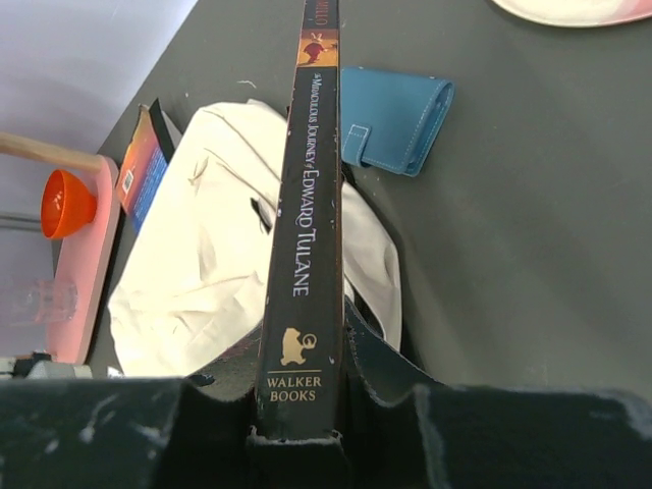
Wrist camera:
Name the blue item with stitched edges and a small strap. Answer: A wallet
What is the distance between the book at <304, 225> and pixel <550, 297>, measured point to point? Answer: around 21.7 centimetres
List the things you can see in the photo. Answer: There are two books, a blue wallet, a cream cloth bag, an orange cup, a clear cup, a pink board or tray and part of a plate on a grey surface.
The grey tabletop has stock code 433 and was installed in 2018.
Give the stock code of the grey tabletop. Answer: 433
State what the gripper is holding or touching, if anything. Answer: The gripper is holding a dark book with its spine facing the camera.
